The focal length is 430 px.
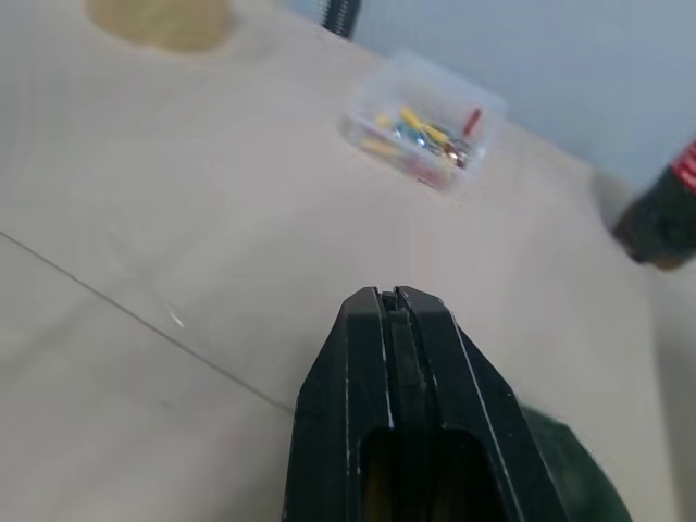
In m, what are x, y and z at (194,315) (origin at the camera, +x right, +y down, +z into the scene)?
(-0.069, 0.026, 0.201)

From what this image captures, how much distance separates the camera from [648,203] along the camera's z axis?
0.363 meters

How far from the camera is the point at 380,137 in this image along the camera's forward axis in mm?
369

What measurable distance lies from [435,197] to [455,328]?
28.1 cm

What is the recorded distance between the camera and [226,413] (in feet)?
0.573

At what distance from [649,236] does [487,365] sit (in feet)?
1.271

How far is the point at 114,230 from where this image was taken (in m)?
0.221

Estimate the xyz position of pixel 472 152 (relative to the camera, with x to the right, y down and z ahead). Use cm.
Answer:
(12.2, -10.1, 39.7)

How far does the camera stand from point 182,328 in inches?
7.65

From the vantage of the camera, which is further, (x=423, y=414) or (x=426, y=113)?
(x=426, y=113)

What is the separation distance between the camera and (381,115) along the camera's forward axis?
1.268ft

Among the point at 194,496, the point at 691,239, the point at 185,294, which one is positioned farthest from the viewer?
the point at 691,239

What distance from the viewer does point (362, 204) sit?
0.305 metres

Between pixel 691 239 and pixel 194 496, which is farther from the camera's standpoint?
pixel 691 239

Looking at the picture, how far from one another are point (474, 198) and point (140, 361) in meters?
0.281

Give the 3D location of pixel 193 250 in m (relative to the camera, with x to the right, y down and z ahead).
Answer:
(-0.079, -0.005, 0.227)

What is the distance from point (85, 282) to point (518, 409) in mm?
197

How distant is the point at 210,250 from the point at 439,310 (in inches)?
7.02

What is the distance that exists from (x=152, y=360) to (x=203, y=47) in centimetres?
29.3

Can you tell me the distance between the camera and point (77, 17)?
37.2 cm

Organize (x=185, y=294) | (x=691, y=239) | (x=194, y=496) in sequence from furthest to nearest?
(x=691, y=239), (x=185, y=294), (x=194, y=496)

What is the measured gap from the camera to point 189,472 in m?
0.155

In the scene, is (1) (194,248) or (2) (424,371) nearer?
(2) (424,371)
